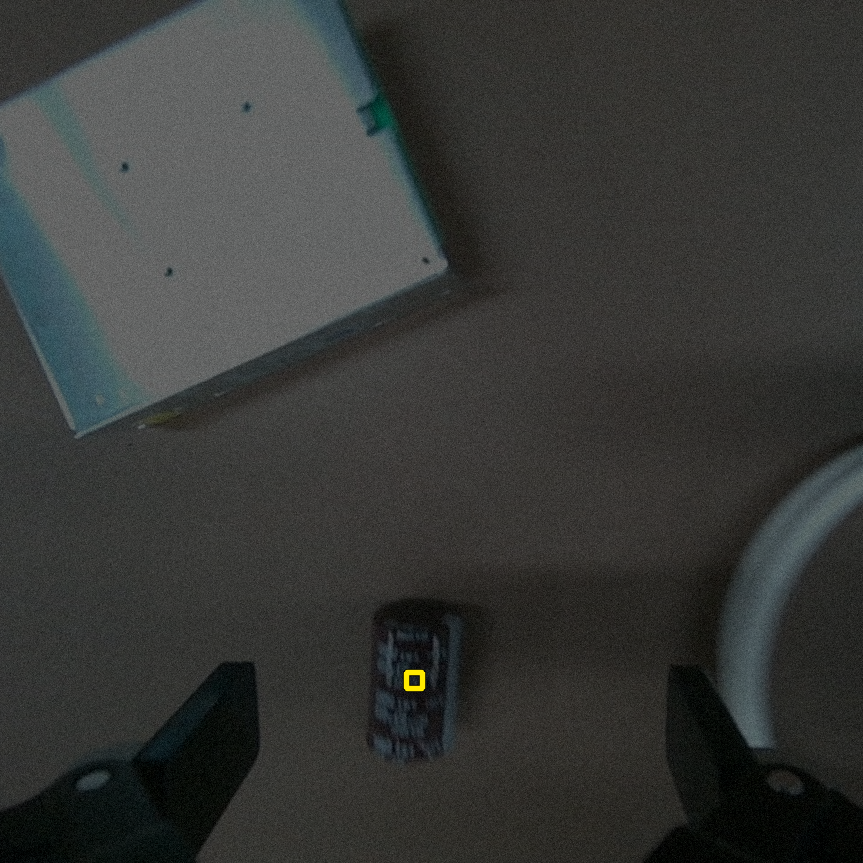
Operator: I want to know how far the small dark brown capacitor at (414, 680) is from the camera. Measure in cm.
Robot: 22.6 centimeters
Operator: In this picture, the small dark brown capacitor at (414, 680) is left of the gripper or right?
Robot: left
